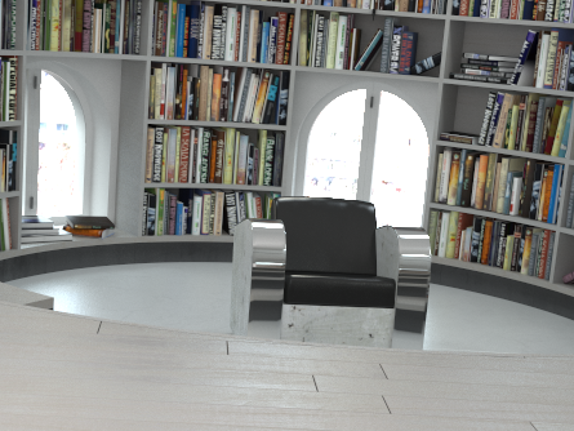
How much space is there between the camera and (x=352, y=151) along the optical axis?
3206 centimetres

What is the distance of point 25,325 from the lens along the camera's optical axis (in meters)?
3.02

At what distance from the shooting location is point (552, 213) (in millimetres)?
6756

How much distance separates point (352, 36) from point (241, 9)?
0.71 meters

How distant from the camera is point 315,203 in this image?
18.5 ft

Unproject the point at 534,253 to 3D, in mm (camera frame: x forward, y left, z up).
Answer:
(6869, -1482, -230)

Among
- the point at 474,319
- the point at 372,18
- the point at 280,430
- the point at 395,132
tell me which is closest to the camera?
the point at 280,430

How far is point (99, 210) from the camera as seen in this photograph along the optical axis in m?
7.41

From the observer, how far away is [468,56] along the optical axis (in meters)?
7.13

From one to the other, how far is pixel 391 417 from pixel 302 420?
0.69 feet

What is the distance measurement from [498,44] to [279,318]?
2962 millimetres

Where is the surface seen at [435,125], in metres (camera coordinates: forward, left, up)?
(7.16, -0.92, 0.55)

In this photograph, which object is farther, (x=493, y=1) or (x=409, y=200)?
(x=409, y=200)

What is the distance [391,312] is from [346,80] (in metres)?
2.79

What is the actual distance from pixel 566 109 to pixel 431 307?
139cm

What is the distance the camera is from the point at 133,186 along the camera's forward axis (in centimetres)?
716

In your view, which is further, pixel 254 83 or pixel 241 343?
pixel 254 83

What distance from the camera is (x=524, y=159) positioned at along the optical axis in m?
7.10

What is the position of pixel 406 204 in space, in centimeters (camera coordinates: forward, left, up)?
(3263, -341, 30)

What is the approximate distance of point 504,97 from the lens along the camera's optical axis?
6941mm

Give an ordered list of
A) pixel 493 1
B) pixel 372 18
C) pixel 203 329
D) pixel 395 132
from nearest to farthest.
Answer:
pixel 203 329
pixel 493 1
pixel 372 18
pixel 395 132

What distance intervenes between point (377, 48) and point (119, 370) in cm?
495

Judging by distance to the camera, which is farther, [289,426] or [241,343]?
[241,343]
